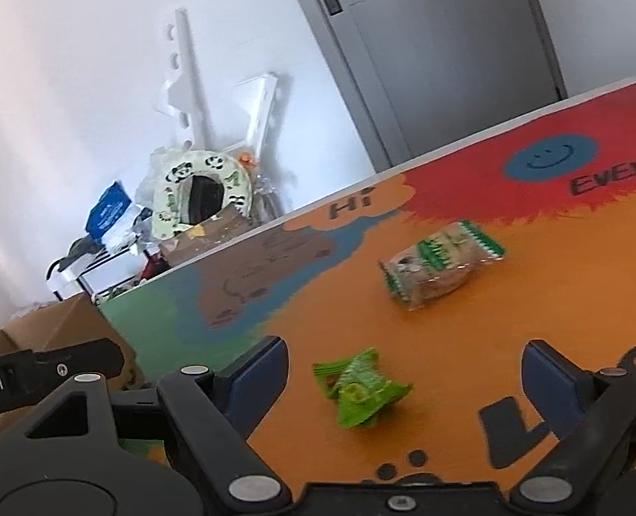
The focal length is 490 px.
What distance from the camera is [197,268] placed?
0.62m

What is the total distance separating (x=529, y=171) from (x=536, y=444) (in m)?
0.29

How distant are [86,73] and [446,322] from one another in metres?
2.11

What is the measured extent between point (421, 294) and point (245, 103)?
174.4 centimetres

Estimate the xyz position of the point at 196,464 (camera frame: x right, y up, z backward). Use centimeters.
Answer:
(-1.9, -3.1, -6.8)

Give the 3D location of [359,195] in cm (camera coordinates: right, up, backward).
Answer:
(4.7, 7.1, -56.9)

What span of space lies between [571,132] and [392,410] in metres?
0.35

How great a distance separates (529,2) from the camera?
65.52 inches

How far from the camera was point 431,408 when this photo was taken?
0.27 meters

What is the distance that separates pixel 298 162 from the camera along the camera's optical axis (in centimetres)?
206.5

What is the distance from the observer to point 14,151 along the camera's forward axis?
2106mm

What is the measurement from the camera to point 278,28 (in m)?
1.79

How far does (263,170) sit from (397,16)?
0.83 meters

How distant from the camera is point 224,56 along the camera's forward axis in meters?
1.86

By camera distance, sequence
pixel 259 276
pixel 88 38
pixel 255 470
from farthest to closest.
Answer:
pixel 88 38 > pixel 259 276 > pixel 255 470

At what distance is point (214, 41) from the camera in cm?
183.0

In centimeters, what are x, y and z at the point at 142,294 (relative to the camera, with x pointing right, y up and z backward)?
(-24.1, -5.1, -64.9)

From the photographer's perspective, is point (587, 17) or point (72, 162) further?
point (72, 162)

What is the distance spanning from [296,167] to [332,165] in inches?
5.96

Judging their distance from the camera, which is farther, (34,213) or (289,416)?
(34,213)

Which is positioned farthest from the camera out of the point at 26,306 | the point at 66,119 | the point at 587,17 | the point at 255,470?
the point at 26,306

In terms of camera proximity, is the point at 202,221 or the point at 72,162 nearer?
the point at 202,221

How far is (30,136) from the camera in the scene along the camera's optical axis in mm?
2061
